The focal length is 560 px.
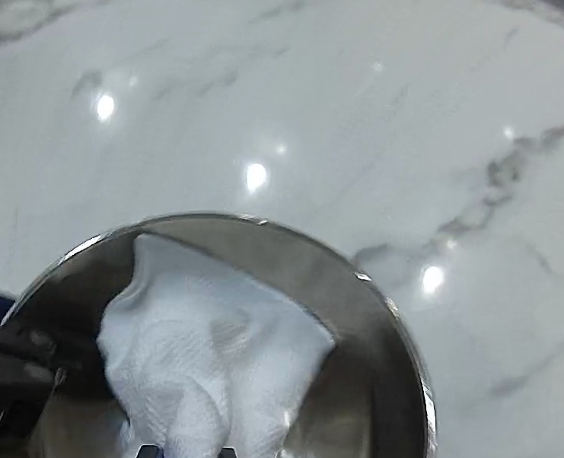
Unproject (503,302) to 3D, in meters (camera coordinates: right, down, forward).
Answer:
(0.099, 0.029, 0.240)

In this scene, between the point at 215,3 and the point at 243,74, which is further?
the point at 215,3

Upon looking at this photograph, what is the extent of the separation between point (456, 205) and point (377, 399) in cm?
14.7

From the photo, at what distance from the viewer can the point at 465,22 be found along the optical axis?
35.8cm

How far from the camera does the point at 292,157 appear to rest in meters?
0.277

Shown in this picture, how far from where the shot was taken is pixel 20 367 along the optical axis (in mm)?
109

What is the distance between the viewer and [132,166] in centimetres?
26.9

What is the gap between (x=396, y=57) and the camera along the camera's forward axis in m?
0.327

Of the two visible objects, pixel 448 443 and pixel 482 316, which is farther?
pixel 482 316

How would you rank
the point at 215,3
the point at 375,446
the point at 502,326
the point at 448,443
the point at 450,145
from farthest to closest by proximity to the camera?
the point at 215,3
the point at 450,145
the point at 502,326
the point at 448,443
the point at 375,446

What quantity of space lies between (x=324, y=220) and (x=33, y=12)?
0.253 metres

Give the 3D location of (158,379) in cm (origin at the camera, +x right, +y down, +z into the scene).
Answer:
(-3.0, 3.6, 13.3)

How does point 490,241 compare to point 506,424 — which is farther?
point 490,241

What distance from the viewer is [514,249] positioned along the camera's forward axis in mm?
256

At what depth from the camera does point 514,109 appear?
1.025 ft

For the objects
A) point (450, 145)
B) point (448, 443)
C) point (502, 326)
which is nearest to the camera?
point (448, 443)

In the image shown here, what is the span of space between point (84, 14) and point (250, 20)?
10.9 cm

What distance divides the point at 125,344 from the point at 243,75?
0.205 m

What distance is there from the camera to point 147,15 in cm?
34.2

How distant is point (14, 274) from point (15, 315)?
0.104m

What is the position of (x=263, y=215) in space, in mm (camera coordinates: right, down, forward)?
(-8, -6, 256)

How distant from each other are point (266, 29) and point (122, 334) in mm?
247

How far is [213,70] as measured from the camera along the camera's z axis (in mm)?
311
